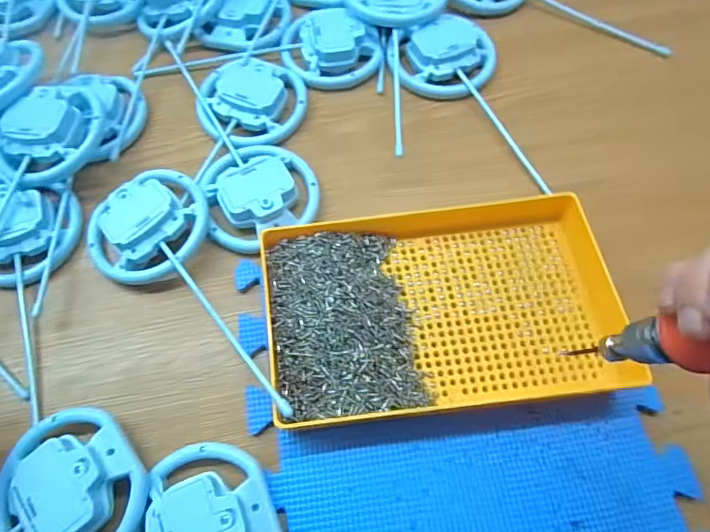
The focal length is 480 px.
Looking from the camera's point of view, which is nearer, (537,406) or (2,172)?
(537,406)

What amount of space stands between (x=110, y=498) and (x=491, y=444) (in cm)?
25.6

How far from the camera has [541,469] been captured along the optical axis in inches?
13.17

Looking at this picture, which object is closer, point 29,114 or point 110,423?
point 110,423

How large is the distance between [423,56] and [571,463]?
36.8 cm

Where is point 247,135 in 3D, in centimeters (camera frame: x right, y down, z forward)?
(-10.1, -12.2, 43.9)

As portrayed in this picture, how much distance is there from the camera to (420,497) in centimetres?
32.4

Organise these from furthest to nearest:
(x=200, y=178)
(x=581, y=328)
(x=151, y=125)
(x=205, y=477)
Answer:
(x=151, y=125) → (x=200, y=178) → (x=581, y=328) → (x=205, y=477)

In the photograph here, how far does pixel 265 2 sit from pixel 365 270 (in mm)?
321

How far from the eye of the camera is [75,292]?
0.385 metres

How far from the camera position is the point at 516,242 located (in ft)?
1.300

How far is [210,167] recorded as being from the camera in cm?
41.6

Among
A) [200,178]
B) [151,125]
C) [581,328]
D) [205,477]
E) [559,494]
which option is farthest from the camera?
[151,125]

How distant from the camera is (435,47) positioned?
1.552ft

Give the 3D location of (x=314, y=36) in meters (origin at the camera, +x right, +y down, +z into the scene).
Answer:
(-0.041, -0.228, 0.475)

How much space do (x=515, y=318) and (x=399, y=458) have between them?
13.2 centimetres

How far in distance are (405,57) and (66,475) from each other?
460 millimetres

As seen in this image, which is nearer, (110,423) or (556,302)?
(110,423)

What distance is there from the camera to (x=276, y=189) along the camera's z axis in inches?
15.40

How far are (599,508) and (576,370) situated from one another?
0.088 metres

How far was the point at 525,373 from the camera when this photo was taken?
35.2cm

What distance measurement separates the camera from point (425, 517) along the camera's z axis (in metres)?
0.319

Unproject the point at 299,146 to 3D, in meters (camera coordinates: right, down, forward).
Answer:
(-0.054, -0.114, 0.453)
